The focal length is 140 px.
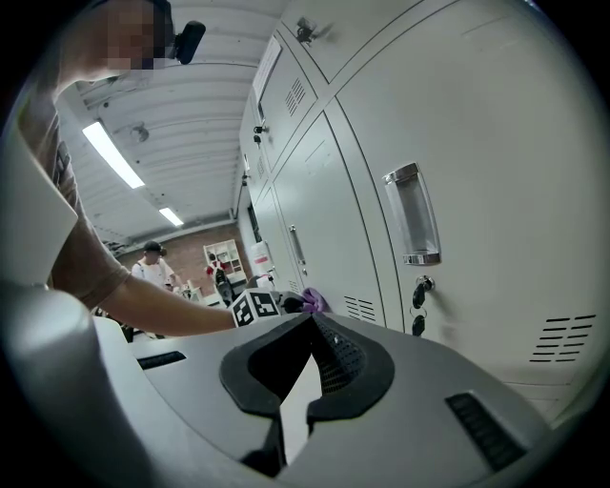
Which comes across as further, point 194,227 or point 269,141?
point 194,227

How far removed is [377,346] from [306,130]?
1.023 ft

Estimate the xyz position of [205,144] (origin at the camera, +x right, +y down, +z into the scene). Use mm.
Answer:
(-1483, -1375, 1537)

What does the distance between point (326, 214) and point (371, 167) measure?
0.366 feet

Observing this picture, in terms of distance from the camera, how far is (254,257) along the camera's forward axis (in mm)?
1797

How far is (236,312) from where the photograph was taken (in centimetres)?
23.5

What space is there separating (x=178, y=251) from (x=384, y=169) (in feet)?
16.224

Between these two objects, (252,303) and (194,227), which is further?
(194,227)

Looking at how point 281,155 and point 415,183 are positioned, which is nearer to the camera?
point 415,183

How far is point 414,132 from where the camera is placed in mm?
103

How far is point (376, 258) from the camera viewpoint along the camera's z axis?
18.4 cm

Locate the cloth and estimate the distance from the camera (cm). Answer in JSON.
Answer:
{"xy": [314, 301], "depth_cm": 35.1}

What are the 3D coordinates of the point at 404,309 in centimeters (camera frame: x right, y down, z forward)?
(12.5, 9.0, 16.2)

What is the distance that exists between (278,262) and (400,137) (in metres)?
0.515

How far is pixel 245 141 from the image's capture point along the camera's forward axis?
1.872 feet

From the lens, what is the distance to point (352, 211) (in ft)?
0.654

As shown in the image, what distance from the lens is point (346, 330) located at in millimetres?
80

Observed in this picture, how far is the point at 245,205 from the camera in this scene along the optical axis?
3625 mm

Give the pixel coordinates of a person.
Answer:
(153,267)
